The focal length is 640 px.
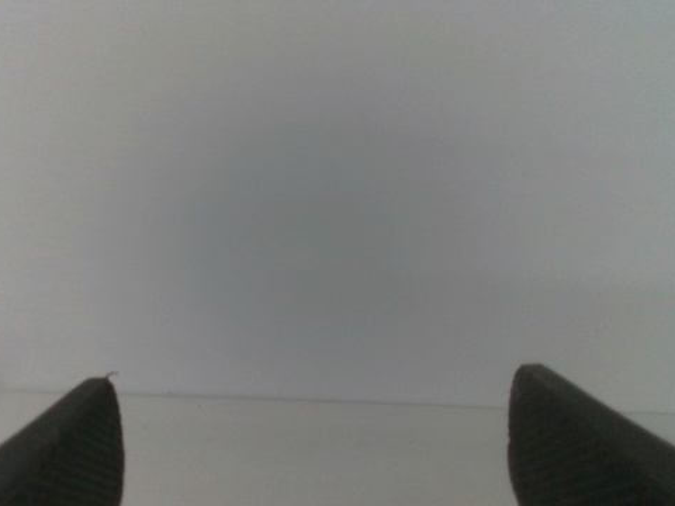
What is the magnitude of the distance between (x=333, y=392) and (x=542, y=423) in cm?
63.1

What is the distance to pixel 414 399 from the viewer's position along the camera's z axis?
74.1 centimetres

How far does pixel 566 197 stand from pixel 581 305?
13.3 centimetres

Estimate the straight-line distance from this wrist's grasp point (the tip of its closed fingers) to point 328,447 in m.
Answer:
0.566

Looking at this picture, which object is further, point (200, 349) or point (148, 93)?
point (200, 349)

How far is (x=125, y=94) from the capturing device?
54.7cm

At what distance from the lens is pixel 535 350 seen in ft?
2.401

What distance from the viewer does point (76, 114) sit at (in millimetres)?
548

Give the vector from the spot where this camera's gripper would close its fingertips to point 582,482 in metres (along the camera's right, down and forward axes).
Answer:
(0.039, 0.002, -0.024)

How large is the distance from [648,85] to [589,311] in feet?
0.804

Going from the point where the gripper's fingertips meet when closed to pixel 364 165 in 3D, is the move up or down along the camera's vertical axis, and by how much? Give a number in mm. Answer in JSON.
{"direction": "up", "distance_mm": 115}

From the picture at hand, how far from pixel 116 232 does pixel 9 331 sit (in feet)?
0.528

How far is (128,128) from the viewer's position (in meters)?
0.560

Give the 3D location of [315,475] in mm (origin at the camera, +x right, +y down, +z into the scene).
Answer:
(-21, 217, 622)

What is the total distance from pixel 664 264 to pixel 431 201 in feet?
0.887

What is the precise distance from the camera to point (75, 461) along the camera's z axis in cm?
9.3

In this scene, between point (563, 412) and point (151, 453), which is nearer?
point (563, 412)

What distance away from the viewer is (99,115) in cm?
55.2

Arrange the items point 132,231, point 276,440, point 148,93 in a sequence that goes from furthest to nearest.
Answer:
1. point 276,440
2. point 132,231
3. point 148,93

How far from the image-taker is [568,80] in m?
0.594

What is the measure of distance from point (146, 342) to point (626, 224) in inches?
20.10

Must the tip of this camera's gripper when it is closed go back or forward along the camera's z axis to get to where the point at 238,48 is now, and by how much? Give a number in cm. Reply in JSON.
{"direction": "forward", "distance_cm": 42.3}

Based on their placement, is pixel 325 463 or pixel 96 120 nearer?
pixel 96 120

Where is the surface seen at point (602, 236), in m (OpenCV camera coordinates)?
(0.272, -0.017, 0.678)

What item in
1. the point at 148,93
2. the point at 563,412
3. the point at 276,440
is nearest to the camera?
the point at 563,412

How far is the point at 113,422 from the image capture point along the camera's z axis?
110 mm

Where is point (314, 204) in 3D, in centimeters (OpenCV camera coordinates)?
(-2.3, -4.7, 61.9)
